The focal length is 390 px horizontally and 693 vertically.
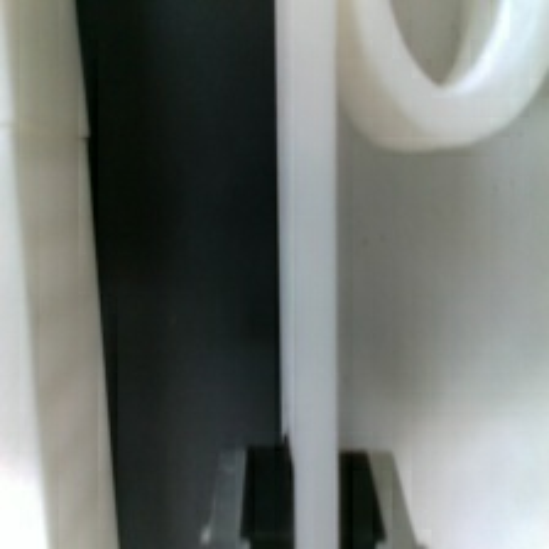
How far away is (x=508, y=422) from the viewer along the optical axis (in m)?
0.082

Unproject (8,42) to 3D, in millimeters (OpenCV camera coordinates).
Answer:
(-54, -26, 77)

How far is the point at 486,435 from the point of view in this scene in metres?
0.083

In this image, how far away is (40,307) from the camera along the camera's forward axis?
0.085 m

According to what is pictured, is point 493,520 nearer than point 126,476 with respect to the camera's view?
Yes

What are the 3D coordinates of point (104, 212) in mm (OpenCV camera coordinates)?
(-48, -9, 107)

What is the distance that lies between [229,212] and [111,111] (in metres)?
0.035

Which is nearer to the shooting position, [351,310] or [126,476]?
[351,310]

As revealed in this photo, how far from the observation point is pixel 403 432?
0.083 metres

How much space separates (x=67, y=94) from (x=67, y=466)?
2.02 inches

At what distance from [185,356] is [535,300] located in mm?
86

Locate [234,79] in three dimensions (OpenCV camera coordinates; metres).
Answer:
(-0.012, -0.029, 0.103)

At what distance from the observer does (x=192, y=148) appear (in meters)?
0.105

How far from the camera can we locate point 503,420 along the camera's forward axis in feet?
0.270

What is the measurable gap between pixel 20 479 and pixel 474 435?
9.8cm

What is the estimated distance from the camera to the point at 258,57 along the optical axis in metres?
0.103

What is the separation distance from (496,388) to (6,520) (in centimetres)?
10.7

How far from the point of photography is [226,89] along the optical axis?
4.07 inches

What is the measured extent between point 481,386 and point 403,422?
0.017 metres

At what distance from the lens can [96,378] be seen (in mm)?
107
